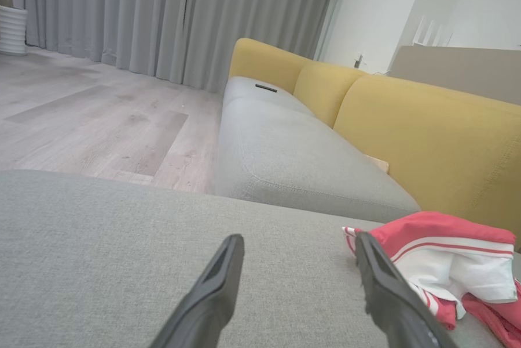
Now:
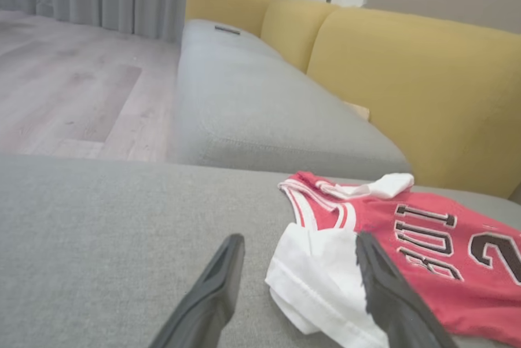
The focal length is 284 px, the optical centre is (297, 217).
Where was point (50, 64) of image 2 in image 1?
[111, 106]
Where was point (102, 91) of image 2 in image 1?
[154, 132]
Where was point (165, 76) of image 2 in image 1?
[207, 122]
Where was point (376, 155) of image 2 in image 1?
[392, 203]
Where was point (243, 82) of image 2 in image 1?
[280, 135]
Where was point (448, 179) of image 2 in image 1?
hidden
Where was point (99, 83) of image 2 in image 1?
[151, 125]
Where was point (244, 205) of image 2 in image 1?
[285, 231]
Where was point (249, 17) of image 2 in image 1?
[285, 76]
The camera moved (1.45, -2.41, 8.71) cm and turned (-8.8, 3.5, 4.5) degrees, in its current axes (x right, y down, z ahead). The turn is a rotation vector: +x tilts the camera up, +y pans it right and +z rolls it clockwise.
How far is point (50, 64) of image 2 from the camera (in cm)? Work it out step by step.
Match in image 1: (111, 106)
Lens distortion: too large to triangulate
Depth ≈ 153.2 cm
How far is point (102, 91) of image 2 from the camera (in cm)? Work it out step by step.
Match in image 1: (154, 132)
Lens distortion: too large to triangulate
Depth ≈ 140.8 cm
